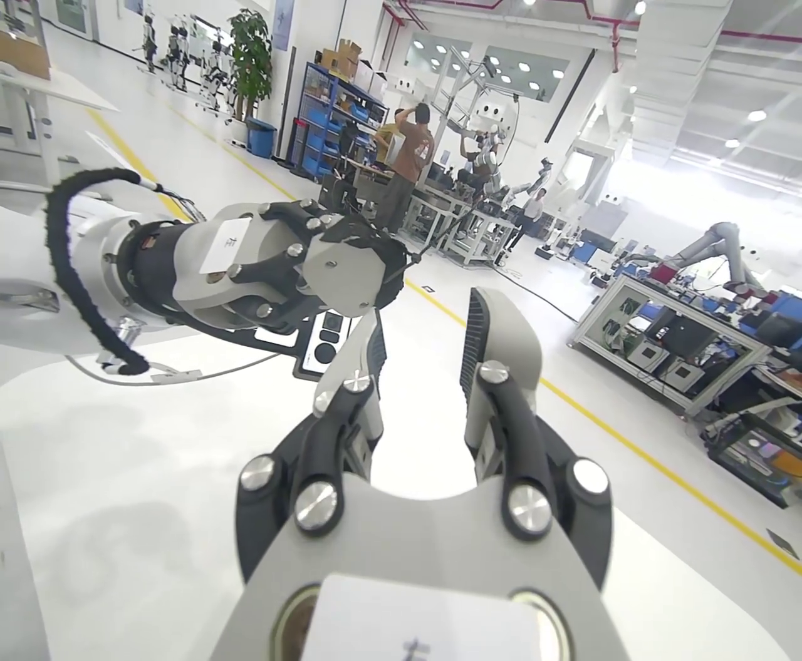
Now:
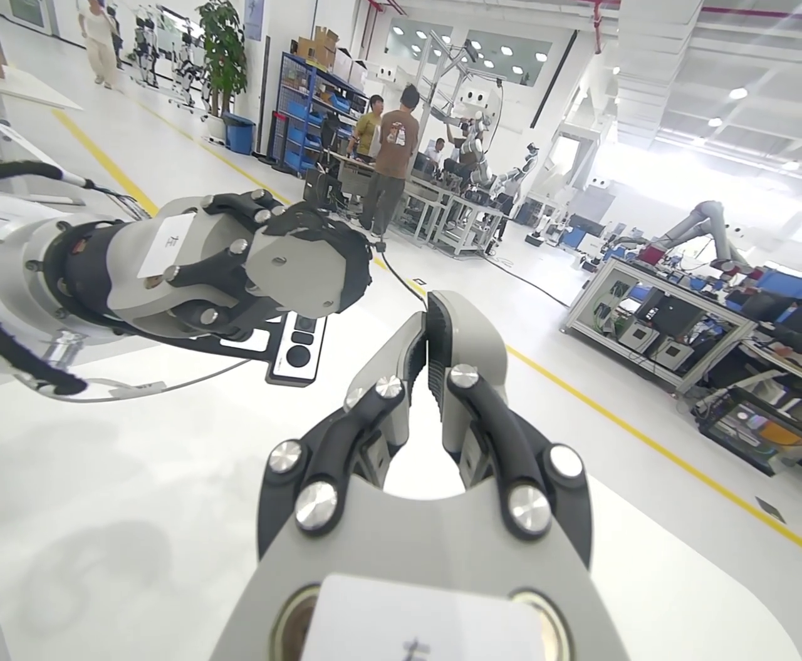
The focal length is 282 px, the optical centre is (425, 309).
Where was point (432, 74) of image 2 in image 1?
[450, 87]
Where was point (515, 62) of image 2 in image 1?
[532, 78]
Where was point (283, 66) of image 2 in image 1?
[307, 75]
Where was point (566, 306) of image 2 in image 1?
[574, 321]
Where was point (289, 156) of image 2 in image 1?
[307, 161]
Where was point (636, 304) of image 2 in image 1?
[647, 322]
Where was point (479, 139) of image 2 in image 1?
[493, 151]
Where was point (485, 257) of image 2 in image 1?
[495, 268]
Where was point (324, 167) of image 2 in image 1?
[341, 173]
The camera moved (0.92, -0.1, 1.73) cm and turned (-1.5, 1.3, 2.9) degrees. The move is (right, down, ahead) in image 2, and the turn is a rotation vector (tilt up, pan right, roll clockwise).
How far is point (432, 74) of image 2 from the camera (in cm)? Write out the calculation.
Same point in image 1: (450, 87)
Lens distortion: small
With the camera's turn undone = (450, 87) rotated by (1.5, -1.3, -2.9) degrees = (432, 74)
Parallax in x = 432 - 432 = 0 px, too small to triangulate
Depth by eye ≈ 438.3 cm
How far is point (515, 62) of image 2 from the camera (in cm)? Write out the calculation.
Same point in image 1: (532, 78)
Lens distortion: small
With the camera's turn undone = (532, 78) rotated by (1.5, -1.3, -2.9) degrees = (515, 62)
Parallax in x = 515 - 515 = 0 px, too small to triangulate
Depth by eye ≈ 545.0 cm
